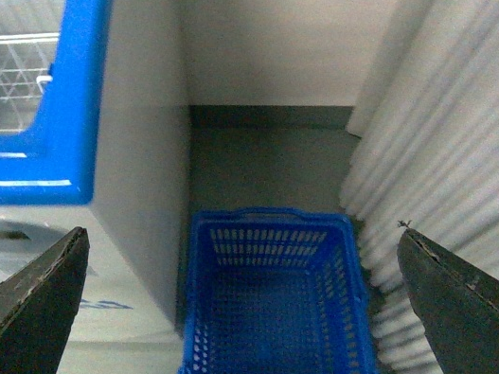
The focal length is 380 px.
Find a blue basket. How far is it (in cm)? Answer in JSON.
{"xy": [277, 294], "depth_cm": 79.2}
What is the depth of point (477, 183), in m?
0.497
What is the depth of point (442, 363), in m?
0.084
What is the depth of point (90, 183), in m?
0.249
